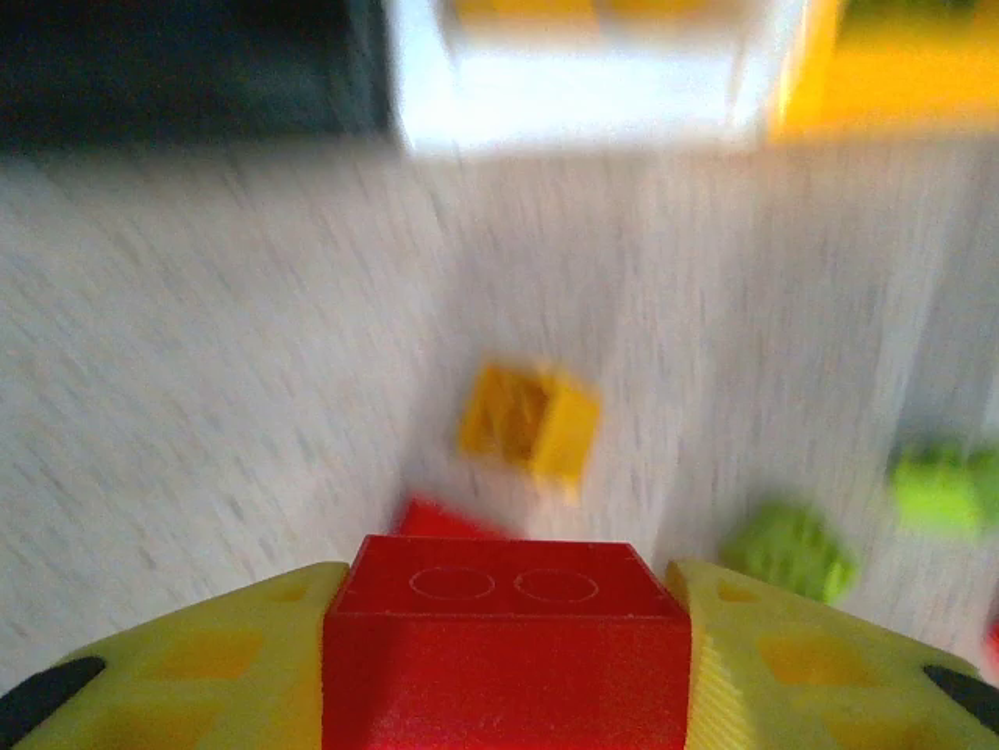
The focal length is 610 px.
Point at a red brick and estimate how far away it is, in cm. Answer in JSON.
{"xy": [508, 641], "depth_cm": 7.2}
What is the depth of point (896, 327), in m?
0.234
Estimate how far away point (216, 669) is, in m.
0.070
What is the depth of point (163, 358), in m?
0.183
